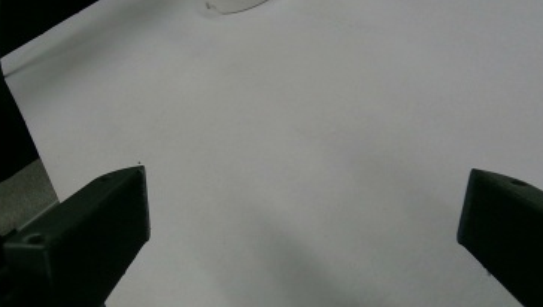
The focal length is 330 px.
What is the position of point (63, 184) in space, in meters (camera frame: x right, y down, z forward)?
(-0.164, 0.024, 0.253)

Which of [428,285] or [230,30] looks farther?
[230,30]

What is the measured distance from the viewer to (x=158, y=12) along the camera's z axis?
15.75 inches

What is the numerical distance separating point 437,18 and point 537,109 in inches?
3.97

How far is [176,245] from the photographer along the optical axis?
0.615 ft

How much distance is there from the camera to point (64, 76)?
1.225 ft

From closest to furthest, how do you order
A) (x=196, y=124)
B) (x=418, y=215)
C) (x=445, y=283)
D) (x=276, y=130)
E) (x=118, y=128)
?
(x=445, y=283), (x=418, y=215), (x=276, y=130), (x=196, y=124), (x=118, y=128)

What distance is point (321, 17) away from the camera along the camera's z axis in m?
0.280

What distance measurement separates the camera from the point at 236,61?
0.281 meters

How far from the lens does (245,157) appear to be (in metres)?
0.212

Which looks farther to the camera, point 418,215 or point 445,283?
point 418,215

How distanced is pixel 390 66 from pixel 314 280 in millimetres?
149

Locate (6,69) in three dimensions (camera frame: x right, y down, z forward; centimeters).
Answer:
(-37.1, -11.8, 44.8)

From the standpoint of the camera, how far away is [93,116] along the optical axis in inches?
11.80

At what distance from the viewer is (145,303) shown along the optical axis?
17.2cm

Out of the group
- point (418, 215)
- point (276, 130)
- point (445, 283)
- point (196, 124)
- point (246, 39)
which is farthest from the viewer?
point (246, 39)

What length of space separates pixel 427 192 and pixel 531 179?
4.5 centimetres

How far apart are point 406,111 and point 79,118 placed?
11.27 inches

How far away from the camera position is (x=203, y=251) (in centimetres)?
18.0

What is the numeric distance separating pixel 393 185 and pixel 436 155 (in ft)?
0.093

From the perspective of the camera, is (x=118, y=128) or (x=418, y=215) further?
(x=118, y=128)

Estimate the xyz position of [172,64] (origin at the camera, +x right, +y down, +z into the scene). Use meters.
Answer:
(-0.096, -0.086, 0.312)

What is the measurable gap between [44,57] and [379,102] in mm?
449
